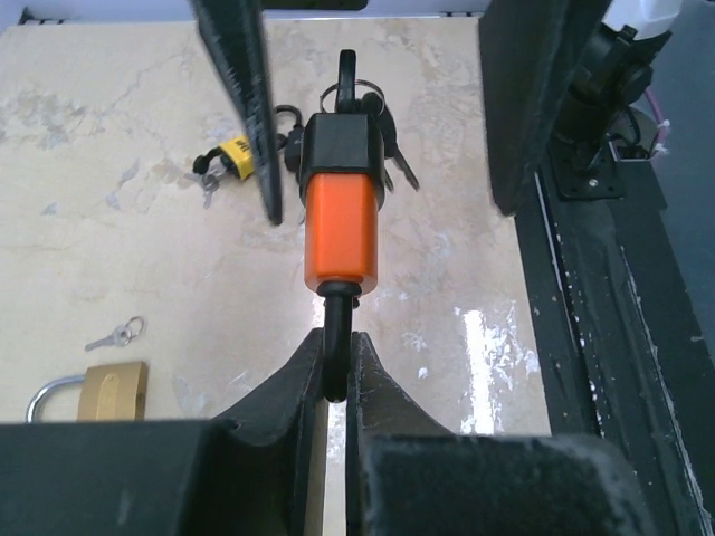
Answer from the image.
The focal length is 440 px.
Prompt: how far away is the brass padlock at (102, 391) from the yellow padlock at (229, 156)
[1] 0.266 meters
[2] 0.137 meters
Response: 1

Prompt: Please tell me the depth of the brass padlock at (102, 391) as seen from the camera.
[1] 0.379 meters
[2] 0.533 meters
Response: 1

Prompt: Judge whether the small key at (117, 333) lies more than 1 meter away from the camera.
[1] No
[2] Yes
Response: 1

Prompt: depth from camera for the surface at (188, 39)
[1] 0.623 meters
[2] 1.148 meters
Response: 1

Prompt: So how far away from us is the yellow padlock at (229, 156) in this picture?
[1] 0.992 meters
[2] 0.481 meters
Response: 2

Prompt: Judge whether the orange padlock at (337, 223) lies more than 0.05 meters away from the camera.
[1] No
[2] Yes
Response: 2

